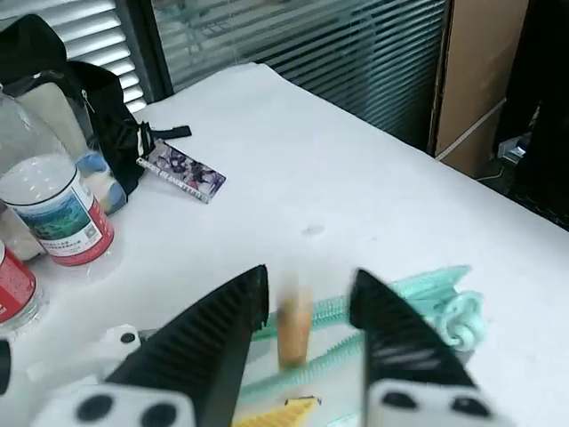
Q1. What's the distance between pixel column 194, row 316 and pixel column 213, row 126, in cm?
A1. Looks like 52.2 centimeters.

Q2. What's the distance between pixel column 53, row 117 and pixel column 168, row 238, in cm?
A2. Looks like 16.3 centimeters.

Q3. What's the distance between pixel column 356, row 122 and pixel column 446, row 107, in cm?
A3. Looks like 59.2 centimeters.

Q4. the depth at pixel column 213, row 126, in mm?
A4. Roughly 595 millimeters from the viewpoint.

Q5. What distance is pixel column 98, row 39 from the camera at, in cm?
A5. Somewhere near 56.3 centimeters.

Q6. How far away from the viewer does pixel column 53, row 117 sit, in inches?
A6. The depth is 14.6 inches.

